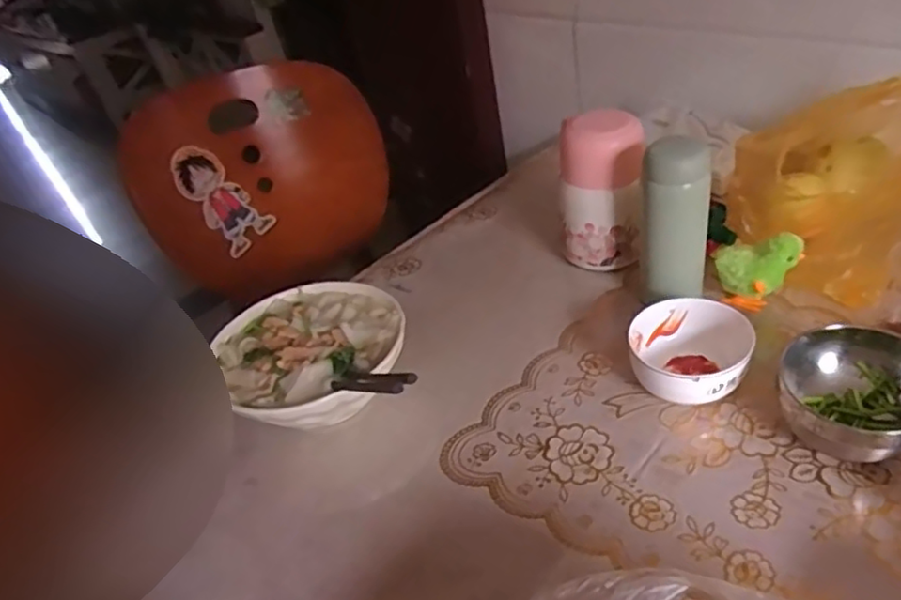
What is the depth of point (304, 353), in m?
0.568
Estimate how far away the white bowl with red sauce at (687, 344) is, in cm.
57.5
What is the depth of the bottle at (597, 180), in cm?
68.8
